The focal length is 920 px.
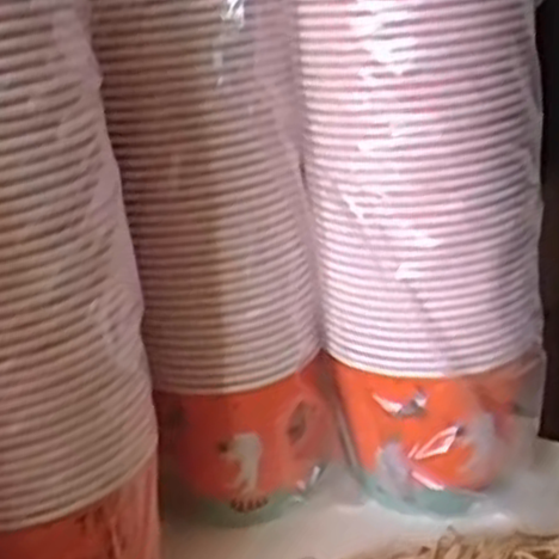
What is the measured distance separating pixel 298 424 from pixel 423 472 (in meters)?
0.100

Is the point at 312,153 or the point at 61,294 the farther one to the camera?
the point at 312,153

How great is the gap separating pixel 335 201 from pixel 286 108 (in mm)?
71

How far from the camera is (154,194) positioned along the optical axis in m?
0.615

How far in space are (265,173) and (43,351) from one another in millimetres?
203

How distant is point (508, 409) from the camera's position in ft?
2.288

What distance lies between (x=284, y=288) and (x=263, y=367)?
6.0cm

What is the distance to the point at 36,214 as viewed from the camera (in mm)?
481

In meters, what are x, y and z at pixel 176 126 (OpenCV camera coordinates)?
(-0.066, -0.098, 0.594)

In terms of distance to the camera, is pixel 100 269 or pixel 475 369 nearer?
pixel 100 269

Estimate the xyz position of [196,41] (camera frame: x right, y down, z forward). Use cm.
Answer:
(-5.2, -14.8, 57.9)

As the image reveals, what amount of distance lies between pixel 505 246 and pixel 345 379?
0.156 metres

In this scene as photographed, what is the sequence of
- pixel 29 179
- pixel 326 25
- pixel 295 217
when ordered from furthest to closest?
pixel 295 217, pixel 326 25, pixel 29 179

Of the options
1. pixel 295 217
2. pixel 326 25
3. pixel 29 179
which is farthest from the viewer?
pixel 295 217

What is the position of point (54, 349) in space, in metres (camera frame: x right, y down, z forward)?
(-0.125, 0.039, 0.509)

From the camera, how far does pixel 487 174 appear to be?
62.7 centimetres

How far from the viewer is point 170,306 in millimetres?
647

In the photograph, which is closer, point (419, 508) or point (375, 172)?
point (375, 172)

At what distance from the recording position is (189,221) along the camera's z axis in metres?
0.626

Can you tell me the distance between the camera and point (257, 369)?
664 millimetres

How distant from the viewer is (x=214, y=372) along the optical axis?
2.176ft

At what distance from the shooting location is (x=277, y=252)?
2.136 feet

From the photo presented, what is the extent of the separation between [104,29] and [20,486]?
283mm
